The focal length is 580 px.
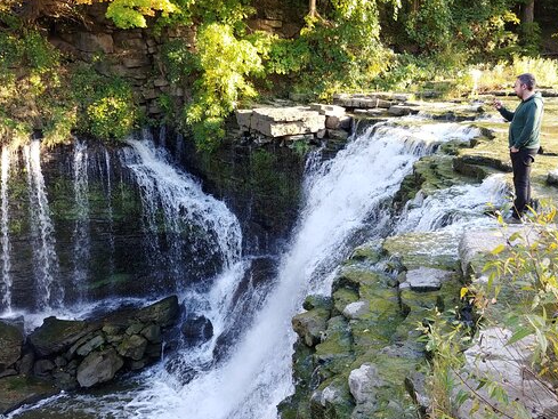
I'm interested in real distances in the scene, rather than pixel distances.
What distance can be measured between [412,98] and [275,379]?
7755mm

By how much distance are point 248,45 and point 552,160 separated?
6526 mm

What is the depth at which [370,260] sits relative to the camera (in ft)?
19.6

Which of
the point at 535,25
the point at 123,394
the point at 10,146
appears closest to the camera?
the point at 123,394

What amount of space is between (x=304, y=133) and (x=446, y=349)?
27.4ft

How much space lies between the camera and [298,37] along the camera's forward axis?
13936 millimetres

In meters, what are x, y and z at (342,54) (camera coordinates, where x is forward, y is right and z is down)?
(13.46, 1.49, -3.61)

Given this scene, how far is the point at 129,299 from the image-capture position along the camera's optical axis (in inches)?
472

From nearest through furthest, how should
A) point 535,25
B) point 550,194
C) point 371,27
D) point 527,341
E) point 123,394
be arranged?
point 527,341
point 550,194
point 123,394
point 371,27
point 535,25

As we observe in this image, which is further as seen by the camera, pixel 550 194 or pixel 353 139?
pixel 353 139

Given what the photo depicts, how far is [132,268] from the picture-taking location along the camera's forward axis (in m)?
12.1

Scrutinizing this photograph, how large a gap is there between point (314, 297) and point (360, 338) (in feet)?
4.88

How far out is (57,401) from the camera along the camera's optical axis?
9328mm

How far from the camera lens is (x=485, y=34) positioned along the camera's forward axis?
16809 mm

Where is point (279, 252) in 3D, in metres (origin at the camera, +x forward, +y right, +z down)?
(11.22, 0.00, 0.85)

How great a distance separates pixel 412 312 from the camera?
4.63m

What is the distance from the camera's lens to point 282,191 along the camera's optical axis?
11258 mm

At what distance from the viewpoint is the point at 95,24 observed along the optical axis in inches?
500

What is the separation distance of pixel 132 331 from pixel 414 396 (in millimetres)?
8011

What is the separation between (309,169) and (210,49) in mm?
3196

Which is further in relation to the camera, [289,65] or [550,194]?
[289,65]

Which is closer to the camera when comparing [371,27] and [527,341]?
[527,341]

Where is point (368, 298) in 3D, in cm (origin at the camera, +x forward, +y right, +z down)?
(520, 81, 81)
